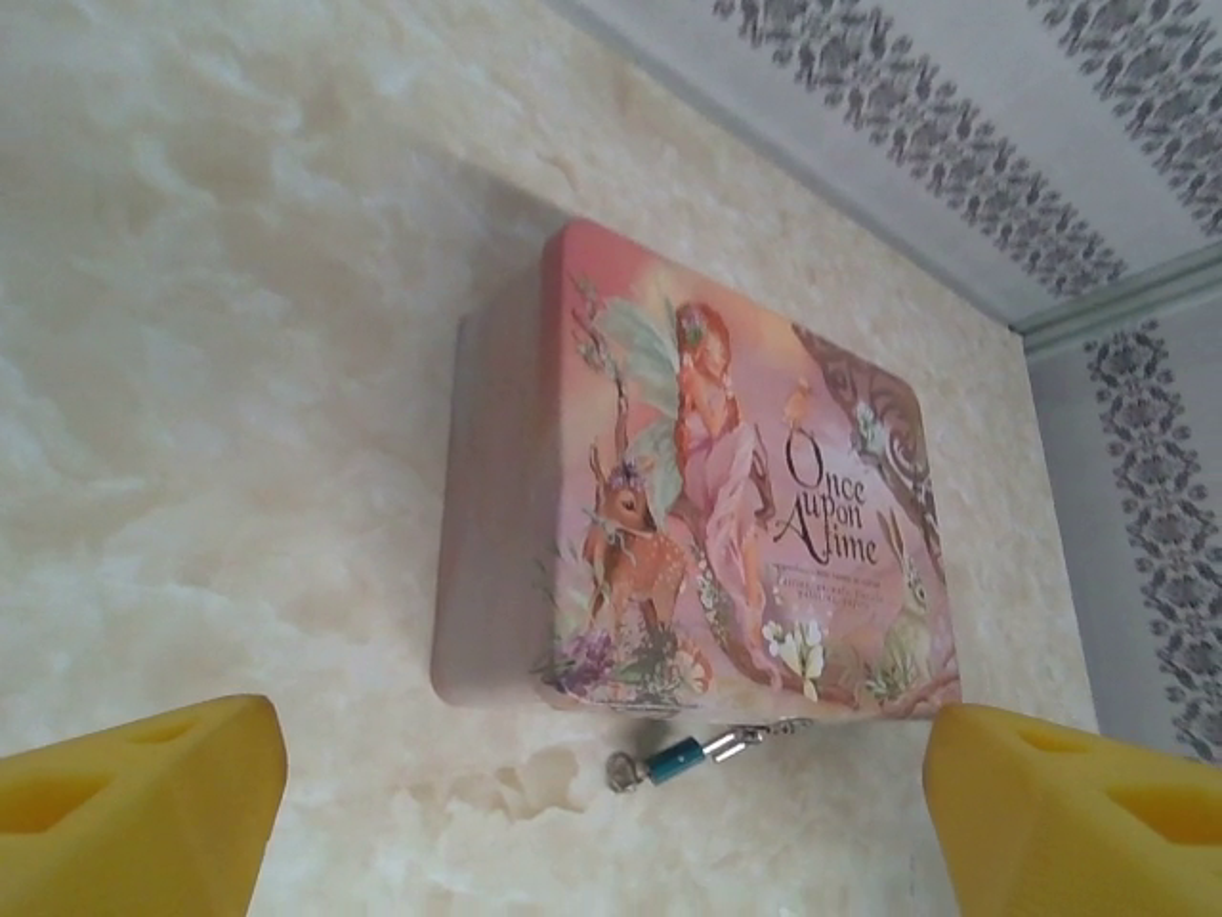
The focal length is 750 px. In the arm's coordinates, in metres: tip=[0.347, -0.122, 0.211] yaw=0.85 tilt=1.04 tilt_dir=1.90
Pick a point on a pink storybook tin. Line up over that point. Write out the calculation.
Pink storybook tin: at (694, 520)
Where the gripper would land: (196, 756)
Error right in the image ~ 0.133 m
Error up in the image ~ 0.085 m
Image right, in the arm's axes = (cos(yaw), sin(yaw)) = (cos(0.85), sin(0.85)) = (0.660, 0.751)
Image up, in the arm's axes = (-sin(yaw), cos(yaw)) = (-0.751, 0.660)
Move = error right * image right + error up * image up = 0.133 * (0.660, 0.751) + 0.085 * (-0.751, 0.660) = (0.024, 0.156) m
New position = tip + move = (0.347, -0.122) + (0.024, 0.156) = (0.371, 0.034) m
Distance to move = sqrt(0.024**2 + 0.156**2) = 0.158 m
Lined up before moving (within 0.02 m)? 0.158 >= 0.02, so no
